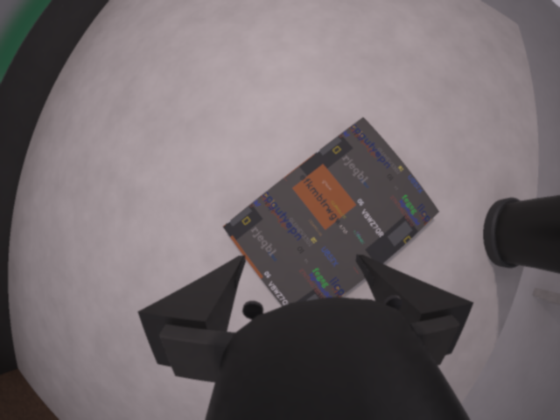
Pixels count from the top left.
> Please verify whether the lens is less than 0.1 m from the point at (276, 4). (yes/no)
no
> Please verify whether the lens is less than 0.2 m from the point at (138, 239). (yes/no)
no
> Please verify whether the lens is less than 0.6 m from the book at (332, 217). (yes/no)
yes
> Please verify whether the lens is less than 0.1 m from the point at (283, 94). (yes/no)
no
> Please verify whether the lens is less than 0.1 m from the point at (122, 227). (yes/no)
no
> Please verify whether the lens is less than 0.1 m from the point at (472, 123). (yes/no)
no
